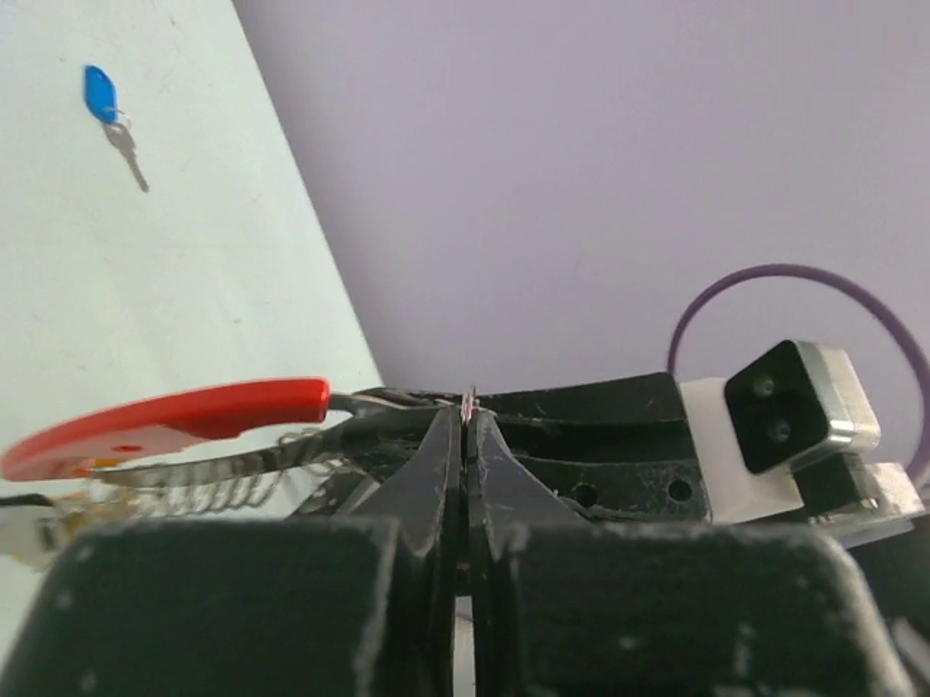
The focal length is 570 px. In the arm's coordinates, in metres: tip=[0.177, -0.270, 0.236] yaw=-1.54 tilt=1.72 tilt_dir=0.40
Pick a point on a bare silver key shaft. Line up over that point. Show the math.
Bare silver key shaft: at (118, 134)
Going straight down, the gripper lands: left of the picture
Gap right in the picture ≈ -0.133 m, ignoring height (the point only appears right of the landing spot because of the viewpoint)
Gap up in the picture ≈ 0.318 m
Picture right, in the arm's axes = (cos(yaw), sin(yaw)) = (cos(-1.54), sin(-1.54)) = (0.031, -1.000)
Picture up, in the arm's axes = (-sin(yaw), cos(yaw)) = (1.000, 0.031)
Move = gap right * picture right + gap up * picture up = -0.133 * (0.031, -1.000) + 0.318 * (1.000, 0.031) = (0.314, 0.143) m
Goal = tip + move = (0.177, -0.270) + (0.314, 0.143) = (0.491, -0.127) m
Length of the move = sqrt(0.314^2 + 0.143^2) = 0.345 m
Lined up before moving (within 0.02 m)? 0.345 >= 0.02, so no
